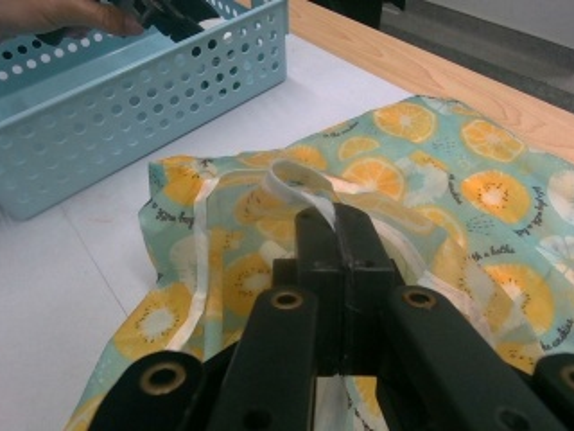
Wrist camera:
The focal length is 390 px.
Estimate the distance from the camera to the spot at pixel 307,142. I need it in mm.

315 mm

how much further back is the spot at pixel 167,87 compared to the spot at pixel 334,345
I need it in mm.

227 mm

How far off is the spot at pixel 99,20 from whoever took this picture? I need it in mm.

292 mm

